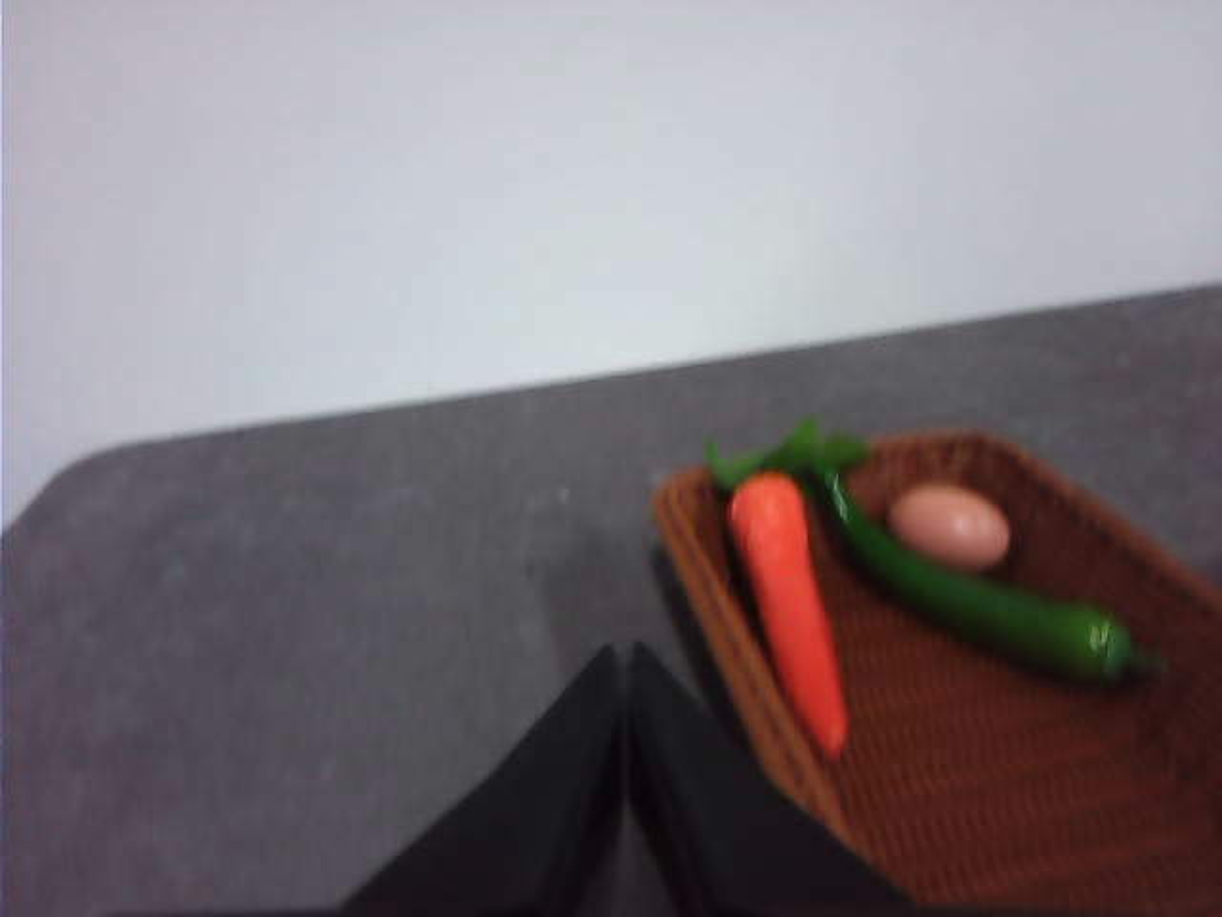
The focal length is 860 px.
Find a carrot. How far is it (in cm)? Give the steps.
Location: (787, 602)
Edge pixels: (764, 626), (824, 607)
Size in the image = √((824 − 764)² + (626 − 607)²) = 63 px
True size ≈ 2.8 cm
Depth = focal length × true size ÷ size in the image = 860 × 2.8 ÷ 63 = 38.2 cm
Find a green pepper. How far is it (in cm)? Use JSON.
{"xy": [955, 595], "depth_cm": 39.9}
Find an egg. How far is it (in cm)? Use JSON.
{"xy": [949, 526], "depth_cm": 42.8}
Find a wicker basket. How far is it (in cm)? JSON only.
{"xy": [993, 767], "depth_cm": 34.2}
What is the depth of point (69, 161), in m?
0.612
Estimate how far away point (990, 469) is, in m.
0.463
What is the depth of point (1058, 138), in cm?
74.5
